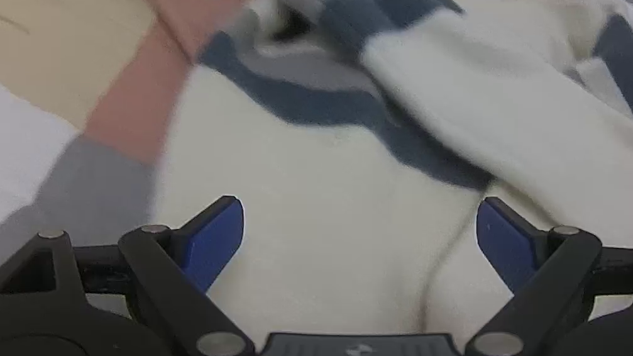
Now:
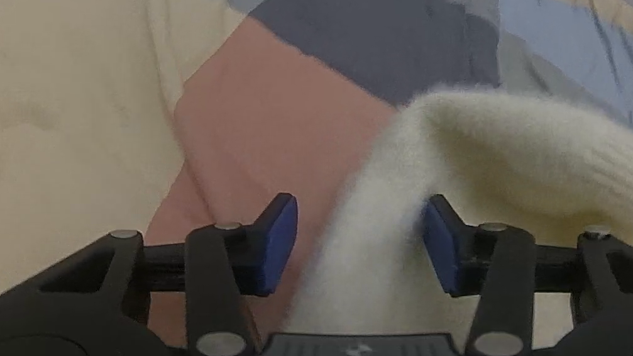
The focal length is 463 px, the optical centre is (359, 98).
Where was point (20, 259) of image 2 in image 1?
[50, 74]
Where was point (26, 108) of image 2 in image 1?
out of view
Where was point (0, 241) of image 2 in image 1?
[36, 65]
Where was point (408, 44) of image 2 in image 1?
out of view
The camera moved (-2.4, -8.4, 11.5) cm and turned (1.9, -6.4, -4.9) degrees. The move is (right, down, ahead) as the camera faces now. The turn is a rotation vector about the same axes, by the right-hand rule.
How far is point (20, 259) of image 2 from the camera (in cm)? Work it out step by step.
Same point in image 1: (50, 74)
Lens distortion: too large to triangulate
Estimated depth: about 13.7 cm
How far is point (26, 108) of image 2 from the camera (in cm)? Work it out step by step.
Same point in image 1: out of view, so can't triangulate
Estimated depth: about 17.7 cm
